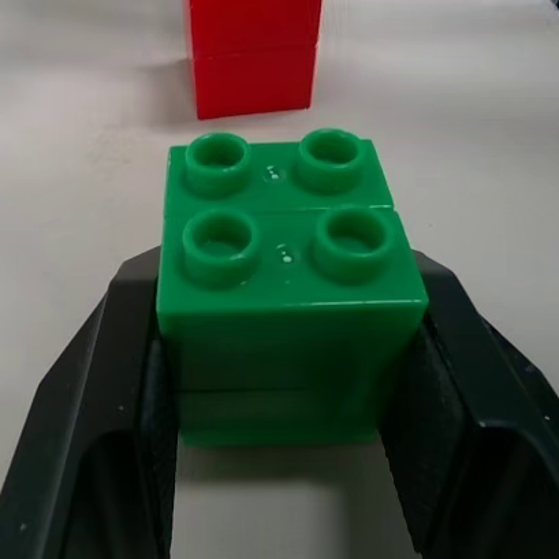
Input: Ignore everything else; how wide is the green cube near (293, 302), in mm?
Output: 32 mm
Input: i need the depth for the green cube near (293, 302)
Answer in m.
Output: 0.06 m
